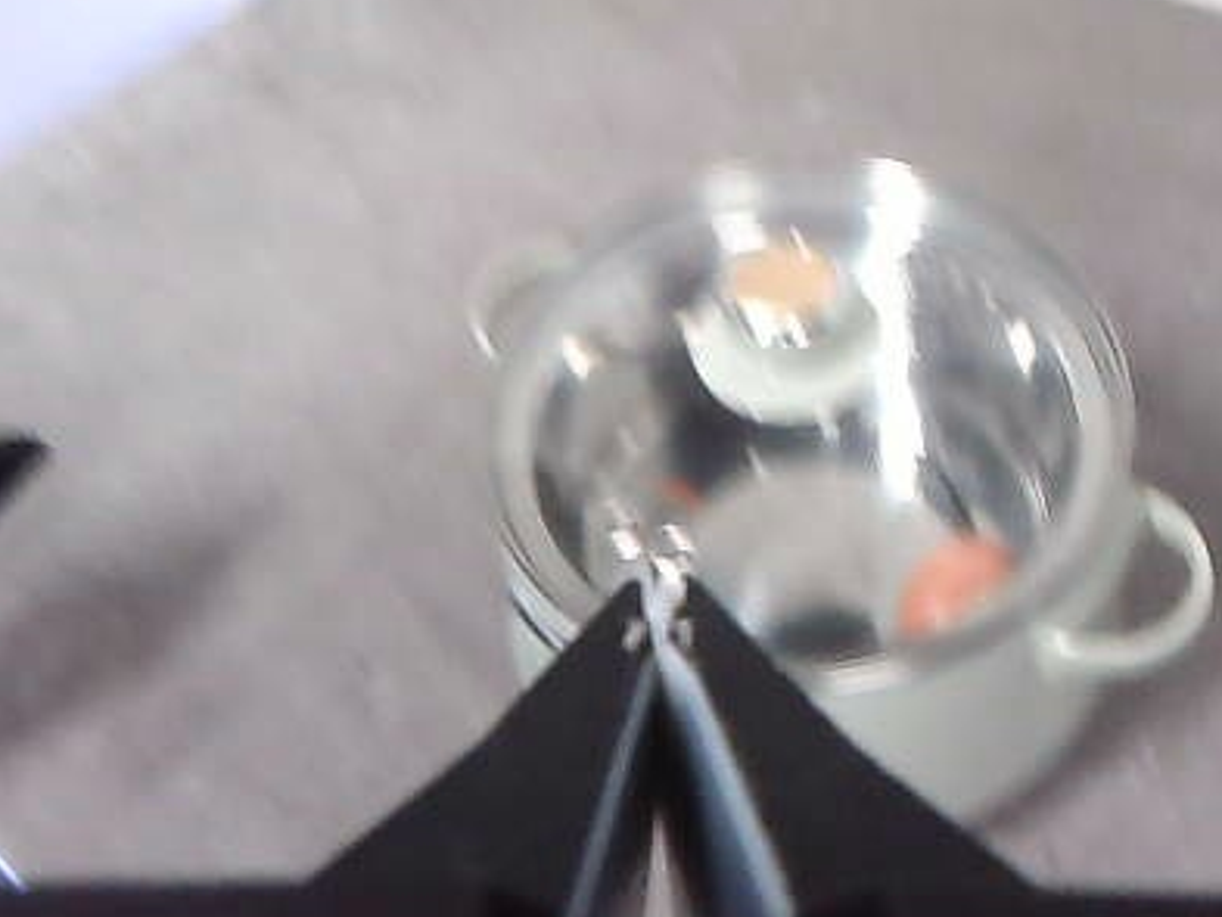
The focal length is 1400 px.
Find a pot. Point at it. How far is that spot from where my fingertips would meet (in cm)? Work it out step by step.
Where the fingertips would meet: at (661, 613), depth ≈ 13.4 cm
Pot: at (834, 393), depth ≈ 48.3 cm
Ahead = object depth - fingertip depth = 48.3 - 13.4 = 34.9 cm
Right of the fingertips ≈ 6.0 cm
Down from the fingertips ≈ -0.9 cm
Distance = √(ahead² + right² + down²) = √(34.9² + 6.0² + (-0.9)²) = 35.4 cm
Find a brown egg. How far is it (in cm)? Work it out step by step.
Pixel: (953, 582)
Opposite edges: (898, 626), (999, 542)
Apparent span = √((999 - 898)² + (626 - 542)²) = 131 px
True span ≈ 4.9 cm
Distance from the camera = focal length × true span / apparent span = 1400 × 4.9 / 131 = 52.4 cm
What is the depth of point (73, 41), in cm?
157.3
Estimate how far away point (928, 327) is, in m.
0.578
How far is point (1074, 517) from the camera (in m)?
0.477
